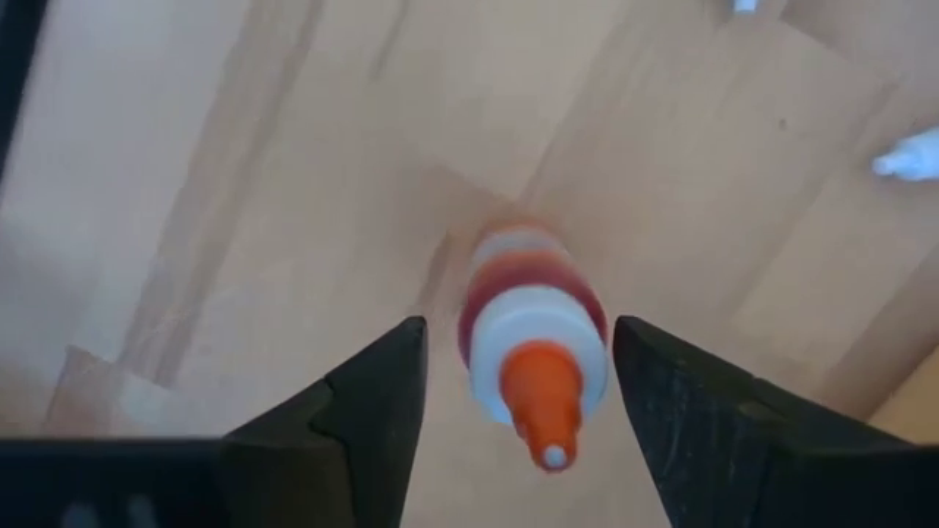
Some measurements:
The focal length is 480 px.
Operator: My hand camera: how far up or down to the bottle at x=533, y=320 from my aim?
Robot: up by 11 millimeters
